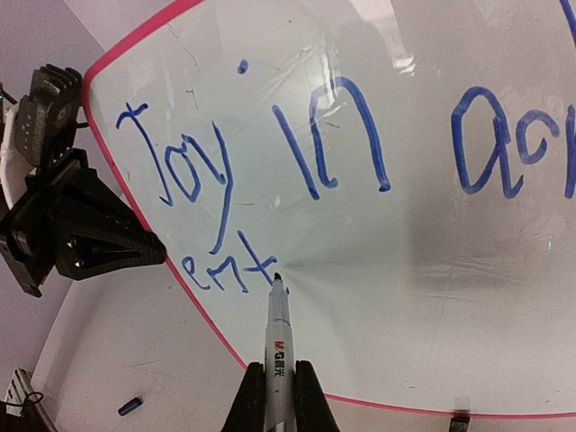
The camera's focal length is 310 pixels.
What's the length of the vector from point (31,66) to the white marker located at (277,351)?
Answer:
30.8in.
Estimate the real-world distance between point (109,259) and point (351,51).
Answer:
7.7in.
Is point (445,292) or the white marker located at (277,351) the nearer one?
Answer:
The white marker located at (277,351).
how far away is point (31,66) from the camera in this shot
Answer:
19.0in.
i need the depth for point (472,211)
Answer:
3.9in.
How far is it from point (490,291) over to point (472,211)?
Answer:
1.7in.
Can you tell how far point (490,291) is from the camera?
Answer:
4.4in.
